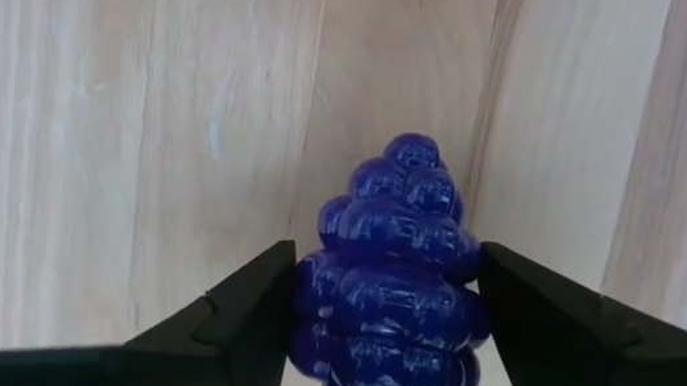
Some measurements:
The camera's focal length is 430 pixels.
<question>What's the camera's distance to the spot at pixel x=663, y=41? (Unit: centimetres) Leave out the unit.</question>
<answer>11.5</answer>
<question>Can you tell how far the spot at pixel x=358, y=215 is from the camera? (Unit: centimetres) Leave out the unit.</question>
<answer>9.1</answer>
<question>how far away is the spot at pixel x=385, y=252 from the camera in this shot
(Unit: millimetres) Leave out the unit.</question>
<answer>88</answer>
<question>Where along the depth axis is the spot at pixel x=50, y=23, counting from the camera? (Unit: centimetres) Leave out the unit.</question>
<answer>11.9</answer>
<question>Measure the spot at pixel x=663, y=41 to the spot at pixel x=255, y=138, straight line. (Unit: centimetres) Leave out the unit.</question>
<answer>11.7</answer>
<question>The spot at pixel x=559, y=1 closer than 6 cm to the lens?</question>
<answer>no</answer>
